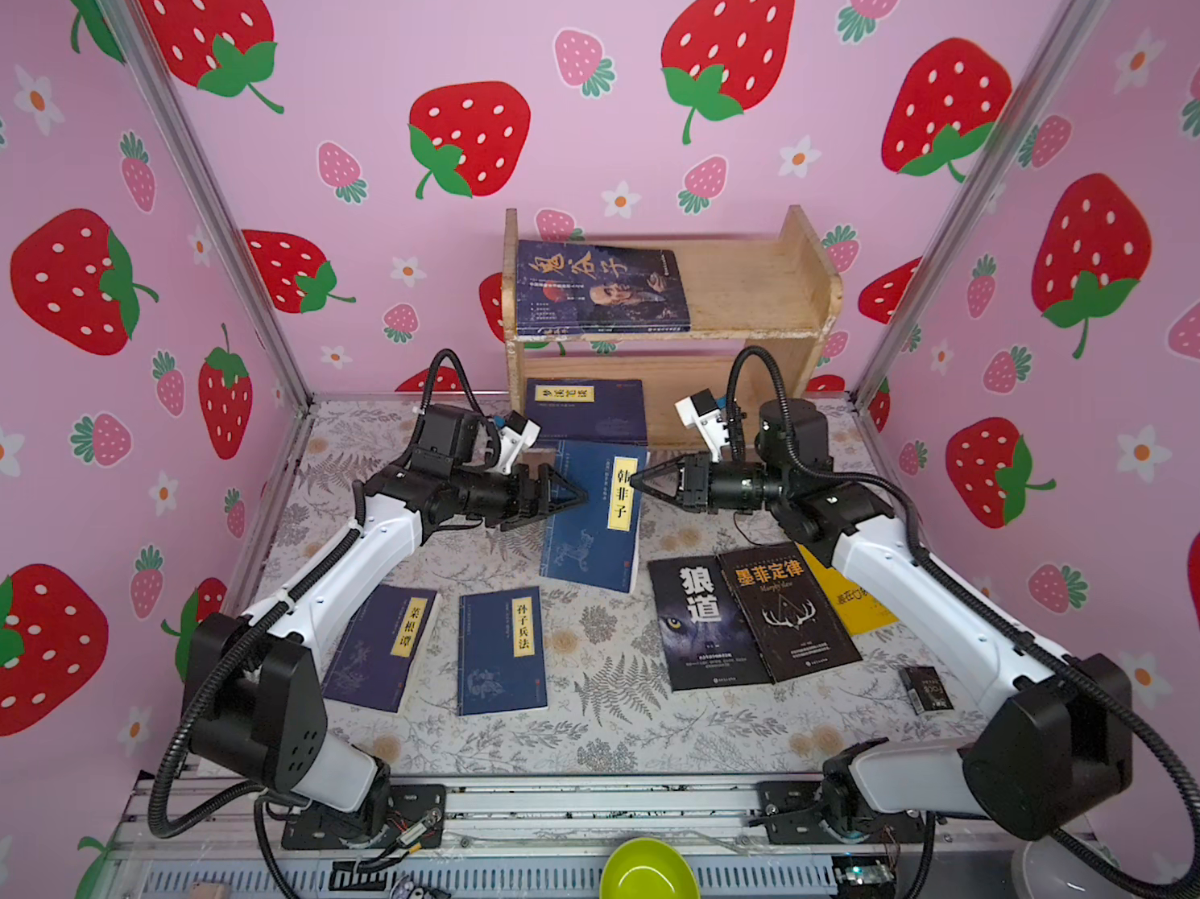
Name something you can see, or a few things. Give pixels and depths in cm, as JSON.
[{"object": "black antler cover book", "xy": [792, 626], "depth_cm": 90.0}, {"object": "black wolf cover book", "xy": [707, 641], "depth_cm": 89.1}]
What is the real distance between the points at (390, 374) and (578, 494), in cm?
66.6
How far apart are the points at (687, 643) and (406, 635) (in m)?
0.427
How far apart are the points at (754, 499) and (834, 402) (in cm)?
70.8
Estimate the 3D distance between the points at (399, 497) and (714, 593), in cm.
56.8
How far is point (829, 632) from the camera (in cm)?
89.5
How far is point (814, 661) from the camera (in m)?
0.864
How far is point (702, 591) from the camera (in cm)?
94.0
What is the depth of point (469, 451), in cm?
69.0
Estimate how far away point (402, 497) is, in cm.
59.3
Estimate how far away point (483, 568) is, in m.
0.988
